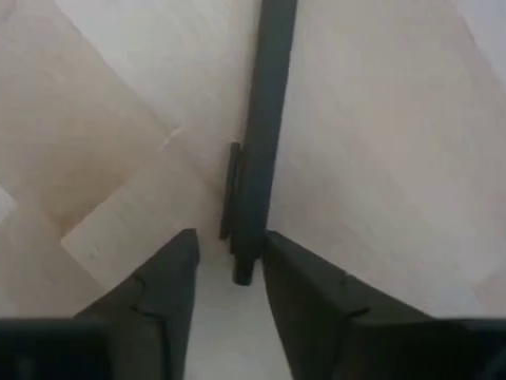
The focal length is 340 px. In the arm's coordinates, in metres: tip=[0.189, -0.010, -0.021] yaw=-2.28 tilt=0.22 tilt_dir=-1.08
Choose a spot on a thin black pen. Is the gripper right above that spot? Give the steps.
Thin black pen: at (259, 137)
Where the gripper would land: (237, 248)
Error right in the image ≈ 0.005 m
Error up in the image ≈ 0.034 m
Image right, in the arm's axes = (cos(yaw), sin(yaw)) = (cos(-2.28), sin(-2.28)) = (-0.651, -0.759)
Image up, in the arm's axes = (-sin(yaw), cos(yaw)) = (0.759, -0.651)
Move = error right * image right + error up * image up = 0.005 * (-0.651, -0.759) + 0.034 * (0.759, -0.651) = (0.023, -0.026) m
Target = tip + move = (0.189, -0.010) + (0.023, -0.026) = (0.212, -0.036) m
Length of the move = sqrt(0.023^2 + (-0.026)^2) = 0.035 m
Lined up (within 0.02 m)? 0.035 >= 0.02, so no
